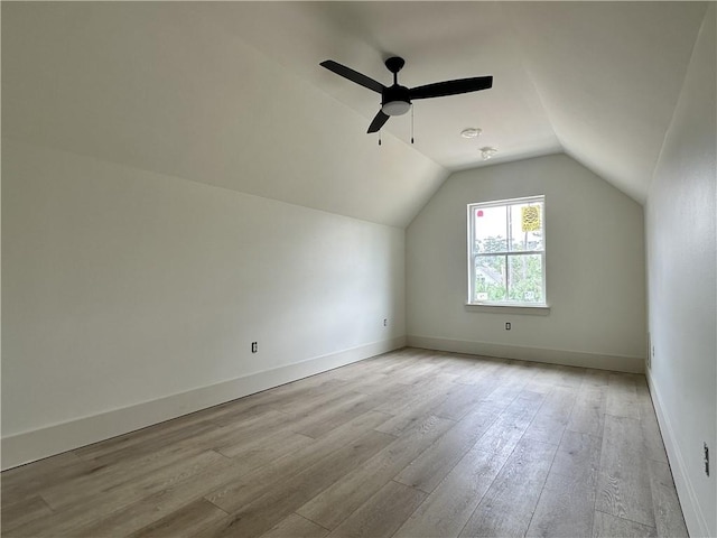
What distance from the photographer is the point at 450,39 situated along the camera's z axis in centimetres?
253

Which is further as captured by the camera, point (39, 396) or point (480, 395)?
point (480, 395)

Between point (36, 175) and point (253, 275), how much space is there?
1932mm

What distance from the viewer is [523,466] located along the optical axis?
2.37m

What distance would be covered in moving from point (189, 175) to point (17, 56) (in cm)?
136

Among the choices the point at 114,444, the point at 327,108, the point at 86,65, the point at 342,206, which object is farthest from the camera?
the point at 342,206

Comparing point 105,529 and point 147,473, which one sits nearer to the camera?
point 105,529

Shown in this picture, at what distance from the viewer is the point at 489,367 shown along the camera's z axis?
4.90 m

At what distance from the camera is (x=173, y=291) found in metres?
3.29

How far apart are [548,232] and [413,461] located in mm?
3977

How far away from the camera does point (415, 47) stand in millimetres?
2613

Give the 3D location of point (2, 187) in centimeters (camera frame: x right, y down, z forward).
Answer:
(-227, -52, 238)

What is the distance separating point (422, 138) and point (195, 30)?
8.91ft

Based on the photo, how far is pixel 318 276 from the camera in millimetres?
4781

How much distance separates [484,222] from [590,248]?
148 centimetres

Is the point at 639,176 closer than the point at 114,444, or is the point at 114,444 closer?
the point at 114,444

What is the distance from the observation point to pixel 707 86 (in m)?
1.37

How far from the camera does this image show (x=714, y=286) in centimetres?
134

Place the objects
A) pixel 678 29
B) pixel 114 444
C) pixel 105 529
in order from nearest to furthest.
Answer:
pixel 678 29, pixel 105 529, pixel 114 444

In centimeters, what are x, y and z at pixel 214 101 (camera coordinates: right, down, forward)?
(-112, -130, 289)

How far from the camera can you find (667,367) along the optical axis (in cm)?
261

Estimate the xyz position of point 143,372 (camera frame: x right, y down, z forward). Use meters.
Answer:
(-1.77, 0.85, 3.08)

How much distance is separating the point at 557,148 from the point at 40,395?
5.81 meters
